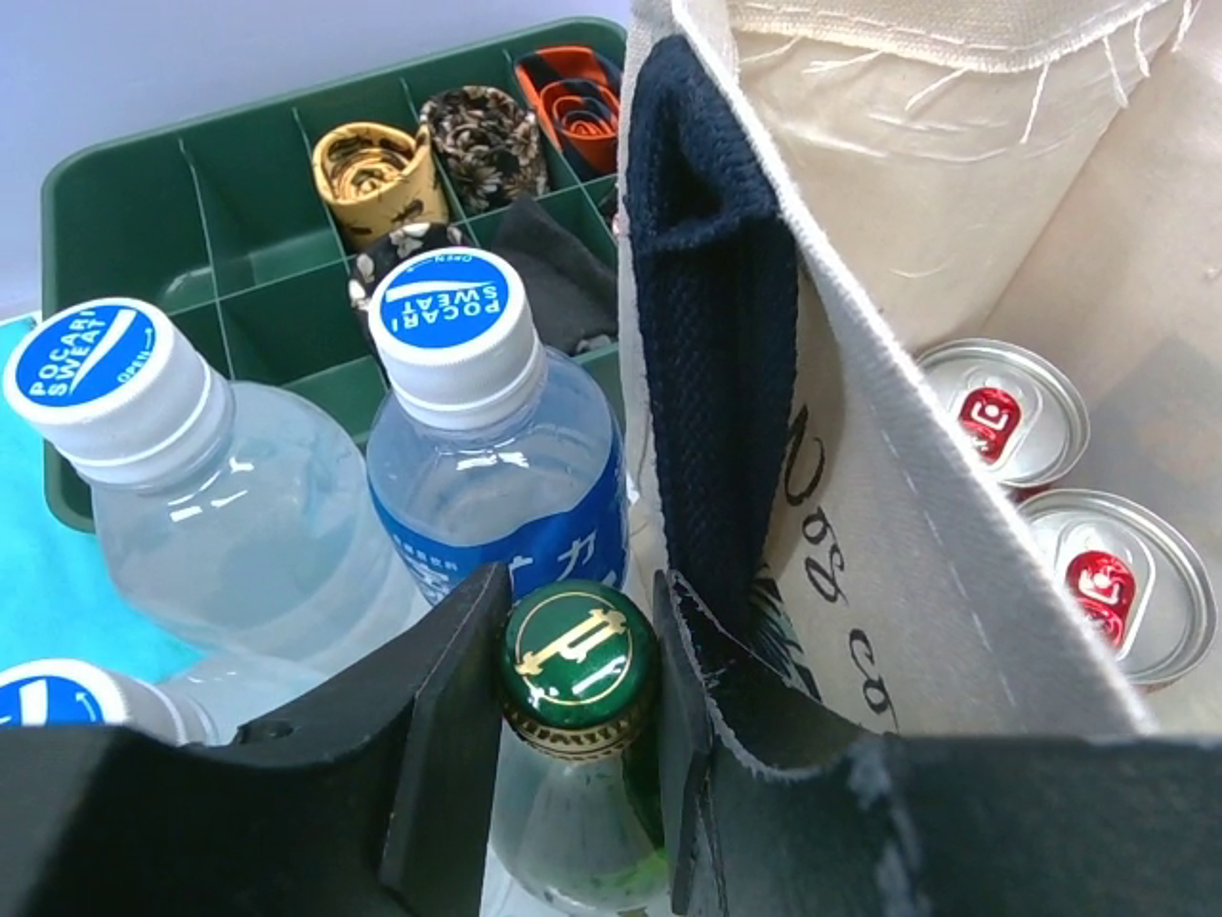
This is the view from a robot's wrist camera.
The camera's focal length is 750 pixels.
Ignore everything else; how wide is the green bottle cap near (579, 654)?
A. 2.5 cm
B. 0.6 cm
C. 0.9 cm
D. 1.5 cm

A. 2.5 cm

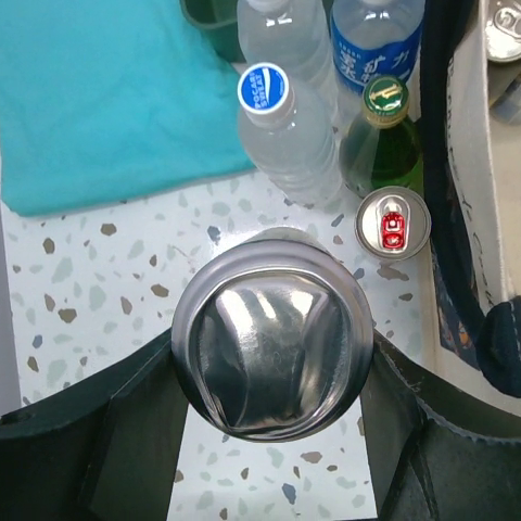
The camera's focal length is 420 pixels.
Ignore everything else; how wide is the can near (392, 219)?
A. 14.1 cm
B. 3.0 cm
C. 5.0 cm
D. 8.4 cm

C. 5.0 cm

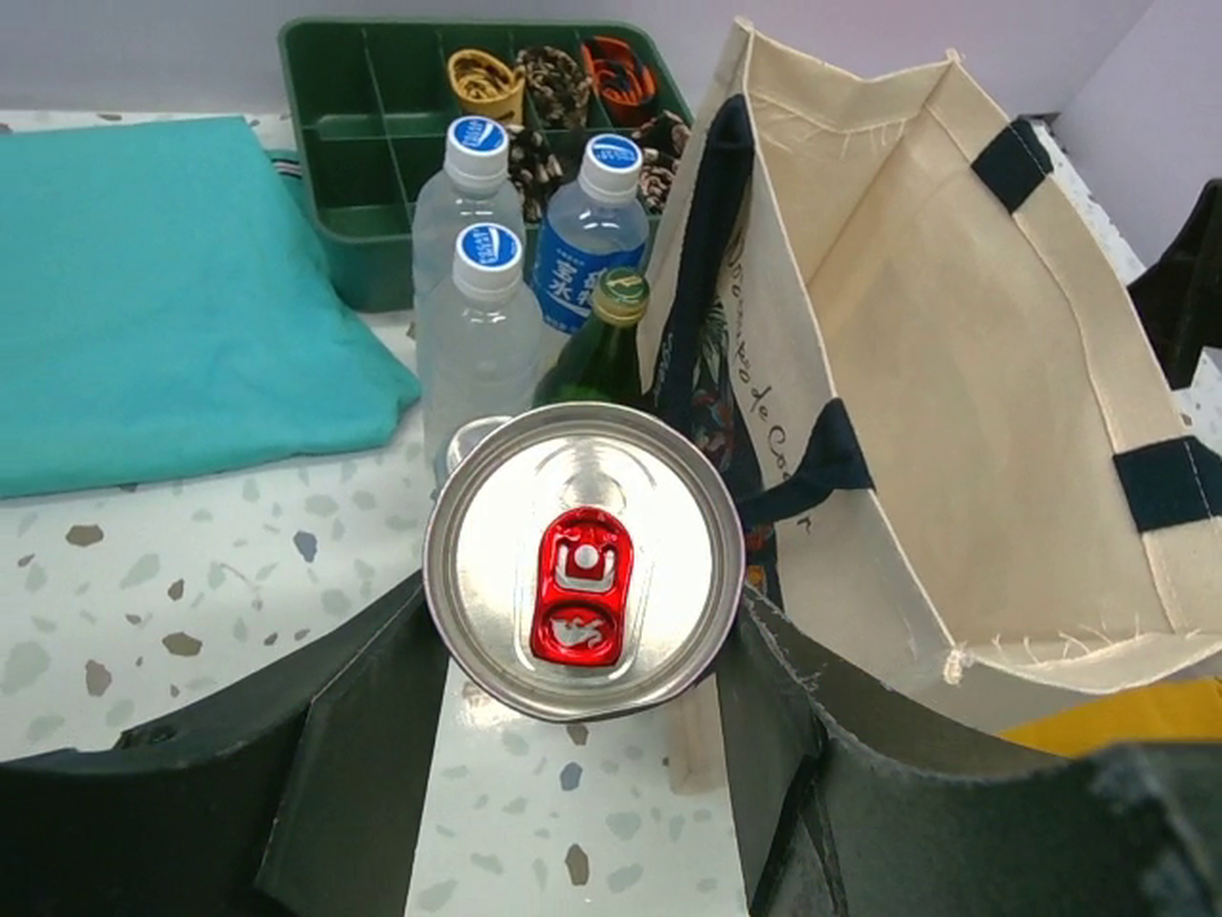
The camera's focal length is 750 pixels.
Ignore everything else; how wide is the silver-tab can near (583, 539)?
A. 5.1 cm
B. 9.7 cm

A. 5.1 cm

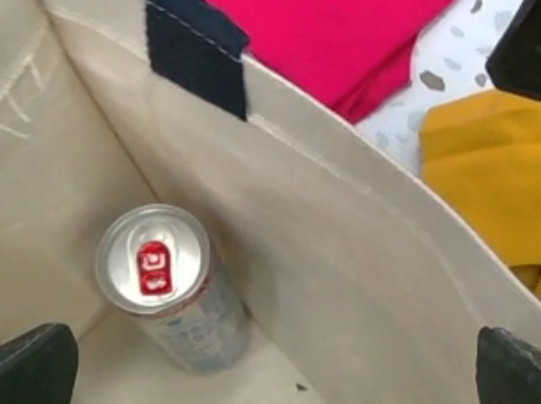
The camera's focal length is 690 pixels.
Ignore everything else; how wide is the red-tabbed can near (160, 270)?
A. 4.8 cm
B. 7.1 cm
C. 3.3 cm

A. 4.8 cm

